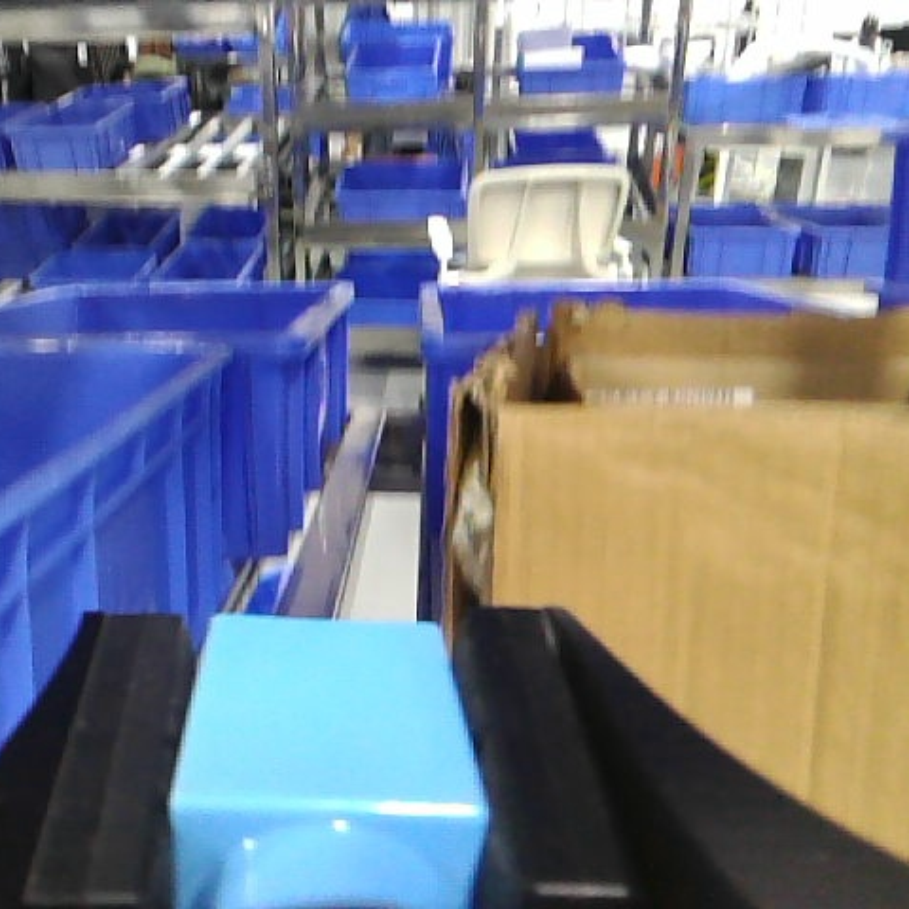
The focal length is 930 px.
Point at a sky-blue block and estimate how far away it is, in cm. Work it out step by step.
Location: (326, 786)
Edge pixels: (178, 762), (474, 762)
Size in the image = 474 - 178 = 296 px
Actual size ~ 2.8 cm
Distance from the camera = focal length * actual size / size in the image = 930 * 2.8 / 296 = 8.8 cm
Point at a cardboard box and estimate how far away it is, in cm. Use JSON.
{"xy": [722, 497], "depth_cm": 30.9}
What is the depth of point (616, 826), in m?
0.079
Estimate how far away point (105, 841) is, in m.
0.074
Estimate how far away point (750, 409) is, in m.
0.308
